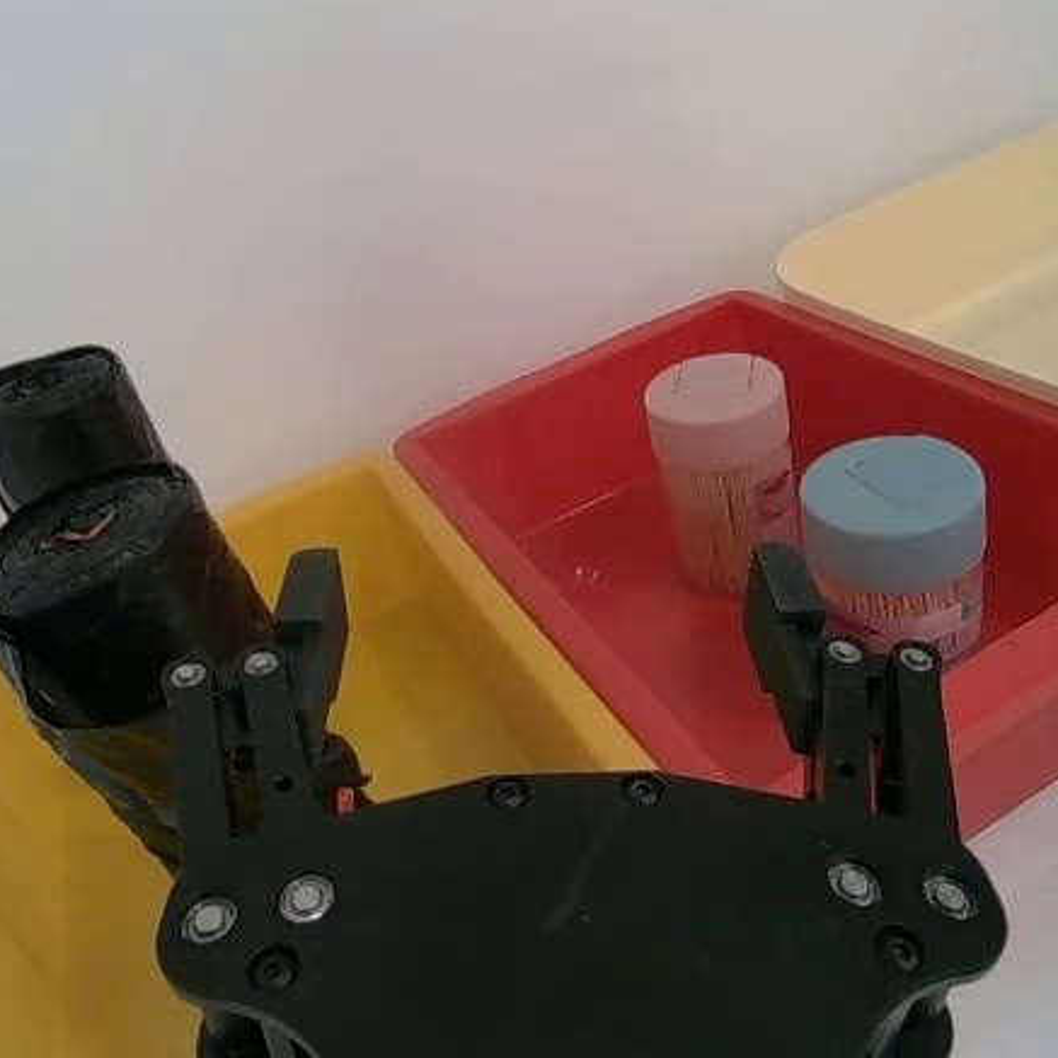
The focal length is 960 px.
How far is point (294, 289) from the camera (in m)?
0.432
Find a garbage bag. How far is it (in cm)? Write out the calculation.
Location: (102, 623)
Edge pixels: (34, 724), (255, 589)
Size in pixels = sqrt((255 - 34)^2 + (724 - 589)^2) = 259 px
Real size ≈ 5.0 cm
Distance from the camera = focal length * real size / size in pixels = 960 * 5.0 / 259 = 18.5 cm
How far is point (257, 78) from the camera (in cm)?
39.3
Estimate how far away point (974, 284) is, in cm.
51.0
